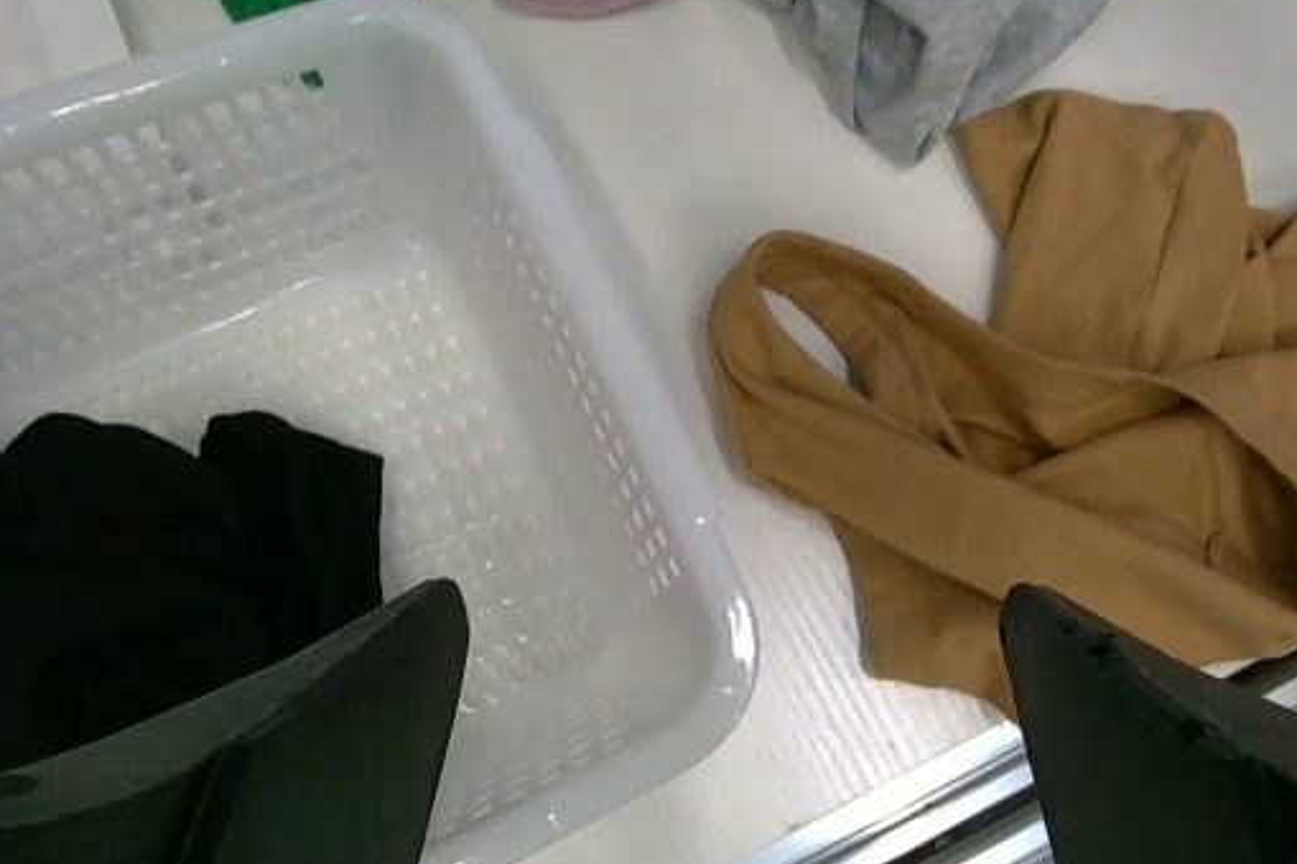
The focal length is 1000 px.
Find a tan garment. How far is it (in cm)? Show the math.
Location: (1219, 421)
Endpoints: (989, 115), (1287, 652)
Size in the image = √((1287 − 989)² + (652 − 115)²) = 614 px
Physical size ≈ 25.3 cm
Distance = focal length × physical size / size in the image = 1000 × 25.3 / 614 = 41.2 cm
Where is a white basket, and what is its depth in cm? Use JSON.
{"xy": [301, 217], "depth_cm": 36.7}
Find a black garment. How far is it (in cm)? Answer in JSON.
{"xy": [121, 574], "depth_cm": 27.2}
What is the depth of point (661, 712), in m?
0.29
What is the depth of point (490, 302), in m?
0.38
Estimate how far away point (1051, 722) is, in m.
0.13
